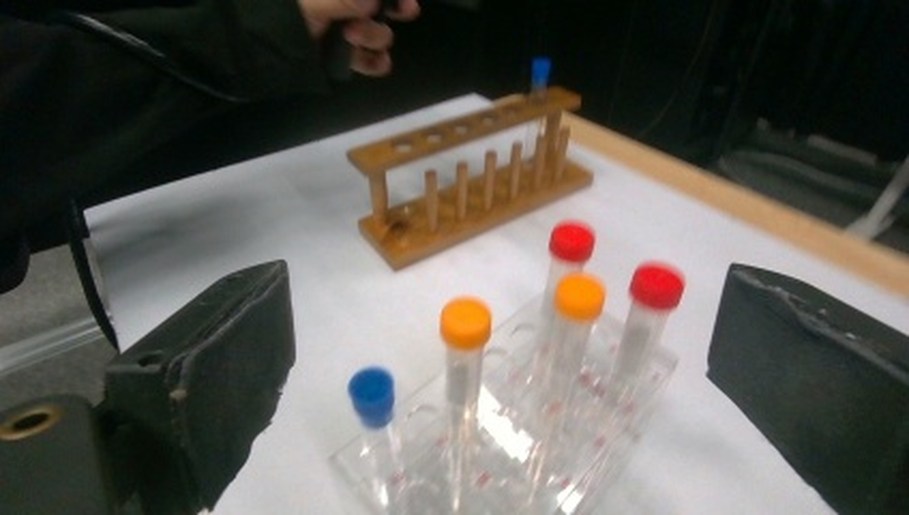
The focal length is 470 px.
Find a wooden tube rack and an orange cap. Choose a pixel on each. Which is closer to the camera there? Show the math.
Wooden tube rack: at (412, 230), depth ≈ 41.3 cm
Orange cap: at (466, 320), depth ≈ 18.8 cm
Depths: 18.8 < 41.3
Closer to the camera: orange cap
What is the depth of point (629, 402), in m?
0.22
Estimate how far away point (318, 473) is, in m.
0.26
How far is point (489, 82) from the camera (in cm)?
169.8
